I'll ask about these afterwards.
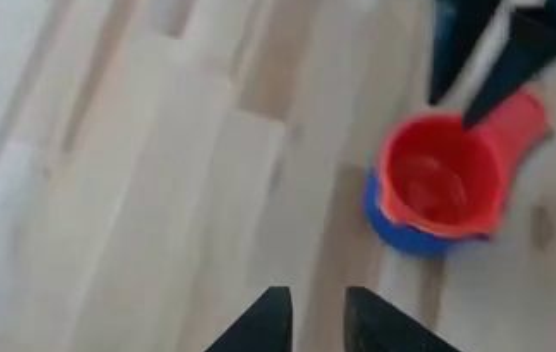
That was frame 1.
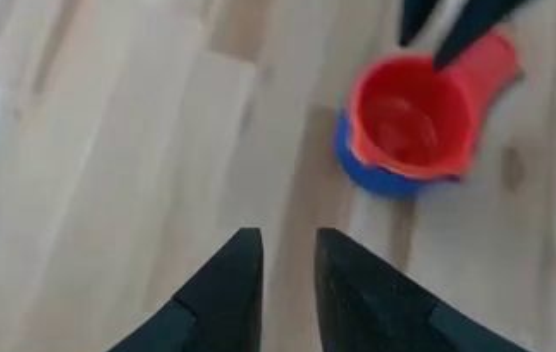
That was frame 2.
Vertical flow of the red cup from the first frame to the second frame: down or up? Up.
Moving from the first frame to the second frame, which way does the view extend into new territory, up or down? Down.
